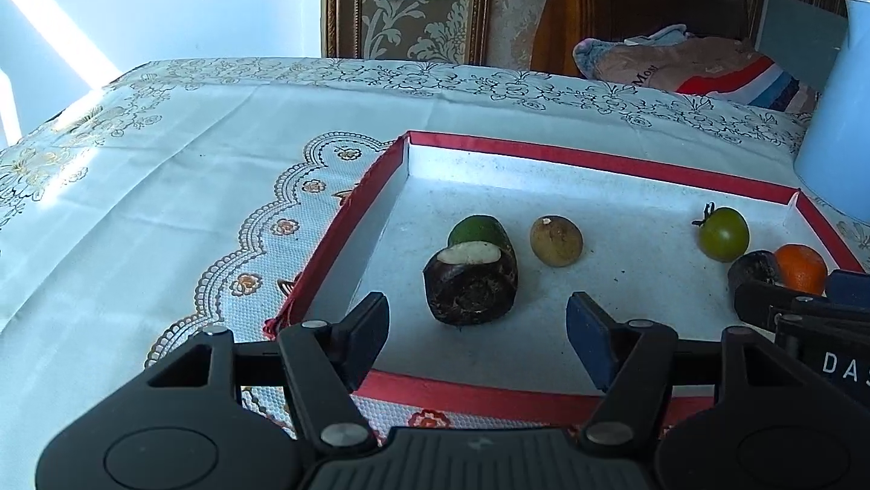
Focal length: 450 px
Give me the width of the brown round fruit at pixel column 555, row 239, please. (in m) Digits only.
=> 0.029
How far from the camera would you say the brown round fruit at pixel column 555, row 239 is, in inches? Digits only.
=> 9.5
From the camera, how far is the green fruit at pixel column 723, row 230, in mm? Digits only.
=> 254
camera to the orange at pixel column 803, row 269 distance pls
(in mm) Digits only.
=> 219
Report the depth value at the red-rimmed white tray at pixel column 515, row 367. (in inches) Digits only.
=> 7.5
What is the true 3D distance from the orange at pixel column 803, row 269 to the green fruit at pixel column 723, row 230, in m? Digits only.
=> 0.060
